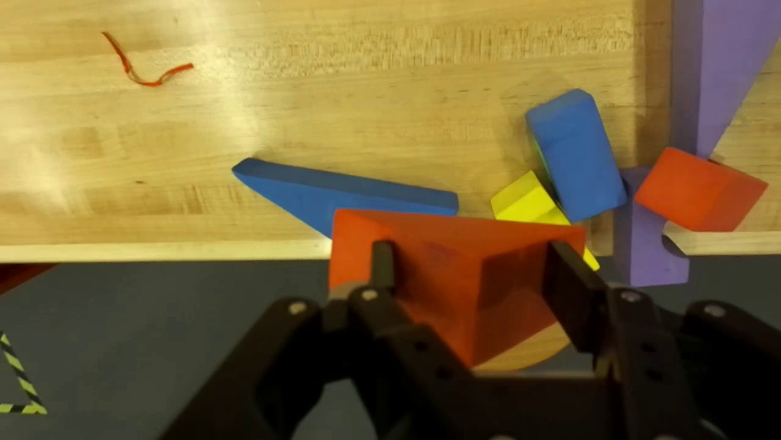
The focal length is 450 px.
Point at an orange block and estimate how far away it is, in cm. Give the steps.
Position in the image: (695, 191)
Endpoints: (686, 227), (713, 162)
Span in the image = sqrt((713 - 686)**2 + (227 - 162)**2) = 70 px
Real span ~ 3.7 cm
Depth = focal length * real span / span in the image = 450 * 3.7 / 70 = 23.8 cm
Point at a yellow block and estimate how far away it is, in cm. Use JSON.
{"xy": [521, 203], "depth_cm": 29.7}
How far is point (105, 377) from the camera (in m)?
1.818
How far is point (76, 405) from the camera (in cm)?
191.3
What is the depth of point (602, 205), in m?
0.289
